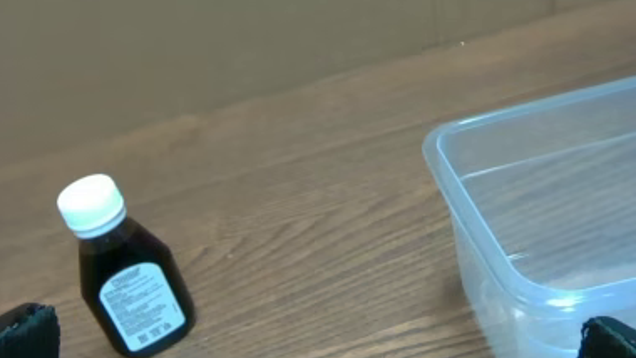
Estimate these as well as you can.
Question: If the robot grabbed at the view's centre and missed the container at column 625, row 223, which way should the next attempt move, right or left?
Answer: right

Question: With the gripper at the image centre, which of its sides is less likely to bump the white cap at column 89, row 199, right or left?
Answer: right

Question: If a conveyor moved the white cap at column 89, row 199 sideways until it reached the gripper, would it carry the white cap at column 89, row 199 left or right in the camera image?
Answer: right

